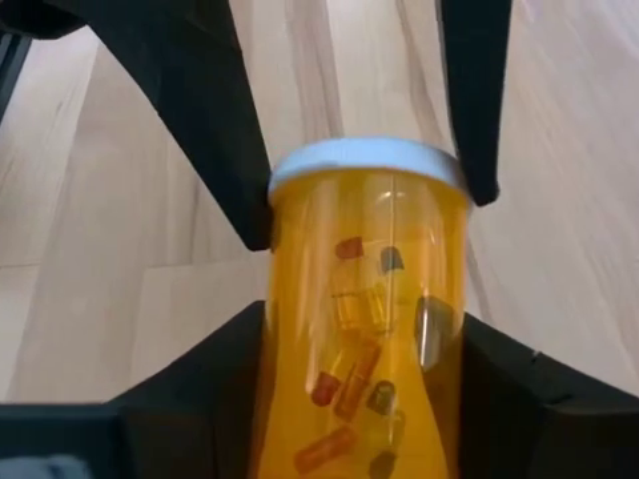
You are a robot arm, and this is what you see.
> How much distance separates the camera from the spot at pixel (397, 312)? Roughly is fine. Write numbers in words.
Seventy-four millimetres.
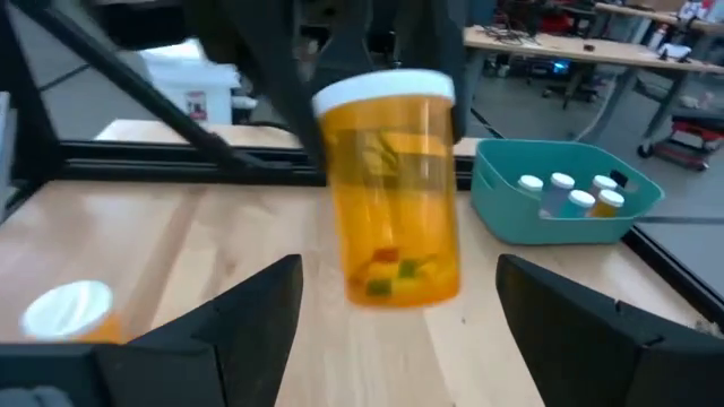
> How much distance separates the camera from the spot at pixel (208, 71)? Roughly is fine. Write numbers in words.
One thousand seven hundred eighty-nine millimetres.
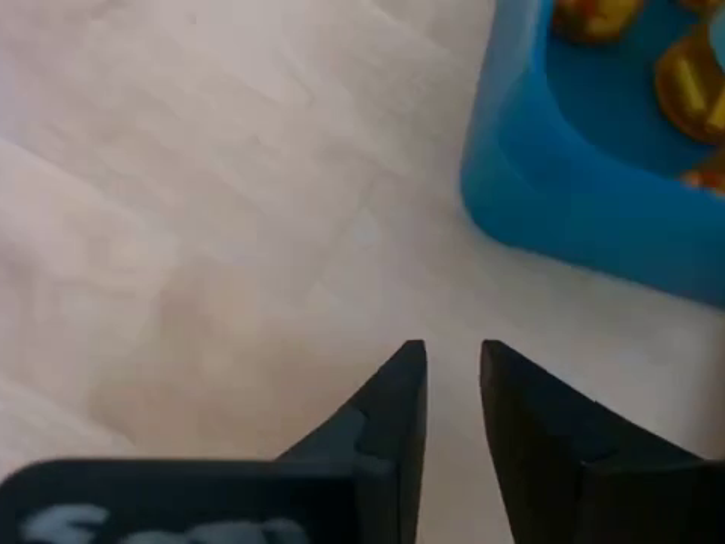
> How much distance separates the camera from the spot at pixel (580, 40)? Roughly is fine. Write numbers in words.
One hundred fifty-two millimetres.
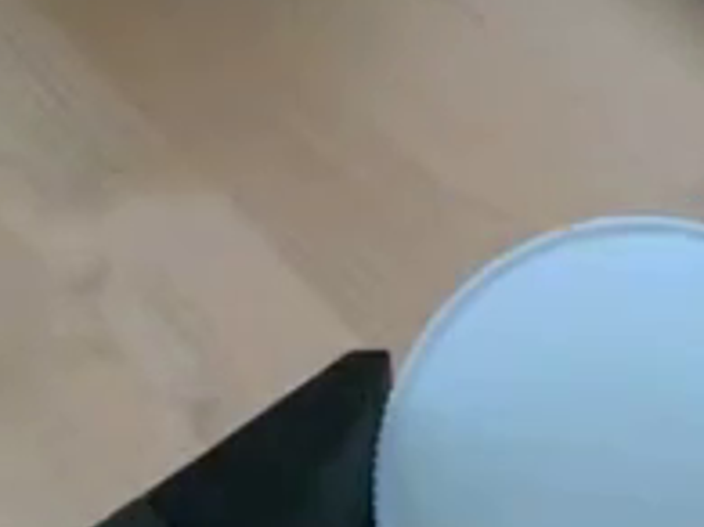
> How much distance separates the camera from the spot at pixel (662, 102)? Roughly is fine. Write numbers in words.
Three hundred thirty-seven millimetres.
